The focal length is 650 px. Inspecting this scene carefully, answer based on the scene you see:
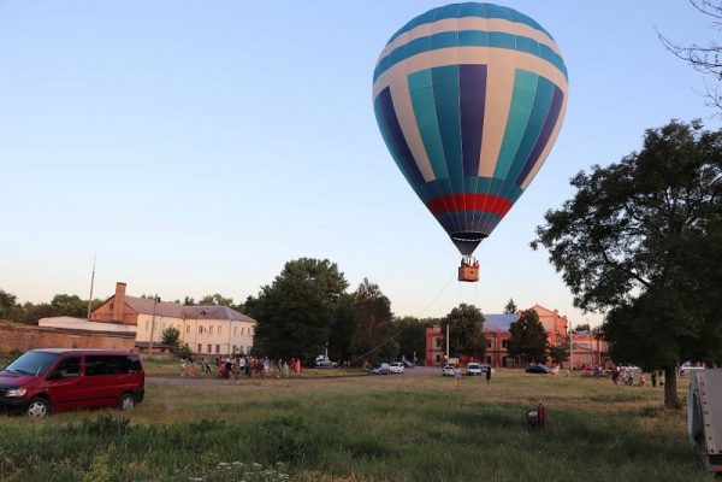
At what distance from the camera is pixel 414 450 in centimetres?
1230

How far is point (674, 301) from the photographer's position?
22312 mm

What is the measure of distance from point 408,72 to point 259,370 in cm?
2959

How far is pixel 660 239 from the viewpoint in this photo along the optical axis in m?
23.0

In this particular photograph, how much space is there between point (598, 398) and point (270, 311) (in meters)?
33.8

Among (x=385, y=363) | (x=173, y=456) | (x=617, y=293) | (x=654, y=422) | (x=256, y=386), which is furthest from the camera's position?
(x=385, y=363)

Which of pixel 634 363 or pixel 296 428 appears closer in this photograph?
pixel 296 428

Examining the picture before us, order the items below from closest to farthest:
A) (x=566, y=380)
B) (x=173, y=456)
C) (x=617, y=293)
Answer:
(x=173, y=456), (x=617, y=293), (x=566, y=380)

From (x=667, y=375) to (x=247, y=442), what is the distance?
20.9 meters

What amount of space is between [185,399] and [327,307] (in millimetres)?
37533

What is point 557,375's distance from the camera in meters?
74.1

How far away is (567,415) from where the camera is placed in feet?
67.9

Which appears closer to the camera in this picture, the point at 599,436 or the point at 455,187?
the point at 599,436

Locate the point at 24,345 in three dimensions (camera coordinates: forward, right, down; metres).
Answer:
(55.66, -28.92, 8.95)

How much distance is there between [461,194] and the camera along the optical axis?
26.1m

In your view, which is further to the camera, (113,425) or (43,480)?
(113,425)

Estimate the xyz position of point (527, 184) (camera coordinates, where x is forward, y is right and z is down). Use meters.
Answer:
(27.67, 7.13, -2.39)

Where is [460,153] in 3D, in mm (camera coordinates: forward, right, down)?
(25812, 3959, -3479)

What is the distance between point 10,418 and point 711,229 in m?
20.9

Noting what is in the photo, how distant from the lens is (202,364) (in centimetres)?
5359

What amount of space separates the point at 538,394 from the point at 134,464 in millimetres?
28085

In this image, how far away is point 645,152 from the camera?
25109 millimetres

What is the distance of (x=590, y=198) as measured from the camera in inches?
1058
